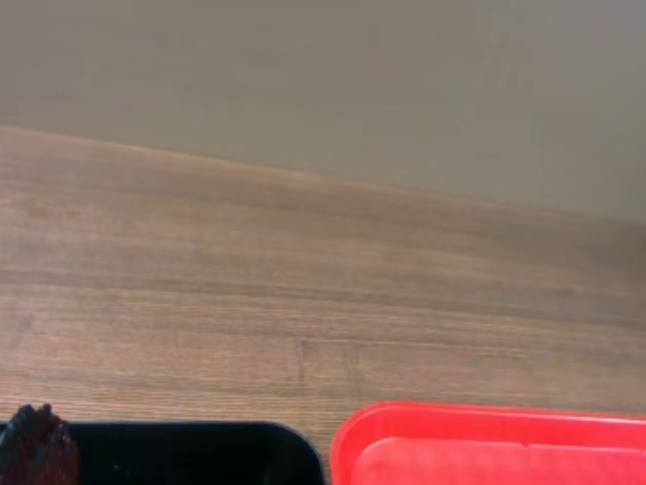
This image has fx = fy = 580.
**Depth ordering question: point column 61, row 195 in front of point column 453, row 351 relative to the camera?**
No.

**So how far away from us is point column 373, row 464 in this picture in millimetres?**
309

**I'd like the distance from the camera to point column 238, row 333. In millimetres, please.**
381

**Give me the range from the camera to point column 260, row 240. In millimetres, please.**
486

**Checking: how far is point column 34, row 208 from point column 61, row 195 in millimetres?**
30

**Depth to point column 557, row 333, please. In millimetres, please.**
460

